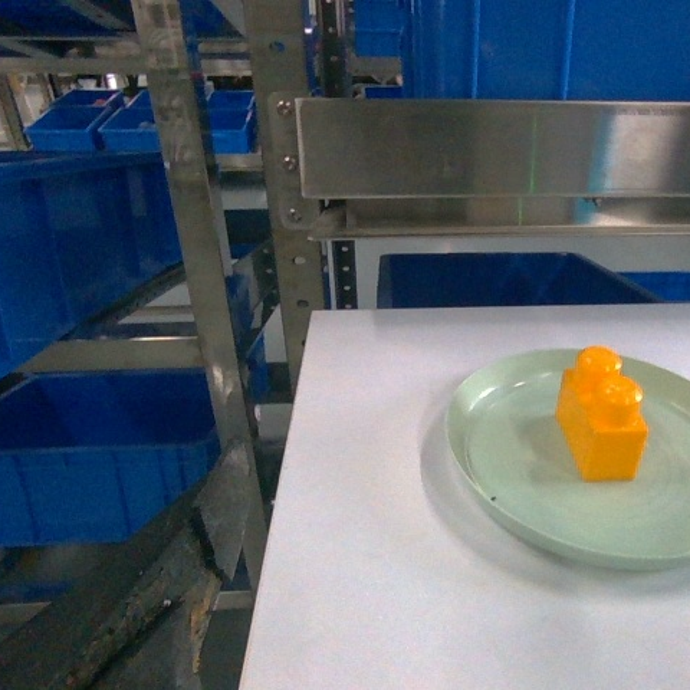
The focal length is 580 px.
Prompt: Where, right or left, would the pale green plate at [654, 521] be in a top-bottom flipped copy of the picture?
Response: right

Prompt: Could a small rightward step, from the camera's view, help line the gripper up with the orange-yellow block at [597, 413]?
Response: yes

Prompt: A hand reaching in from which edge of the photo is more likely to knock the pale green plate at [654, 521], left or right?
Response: right

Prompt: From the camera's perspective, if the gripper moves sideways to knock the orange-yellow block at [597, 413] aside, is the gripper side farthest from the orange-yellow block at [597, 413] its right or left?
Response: left

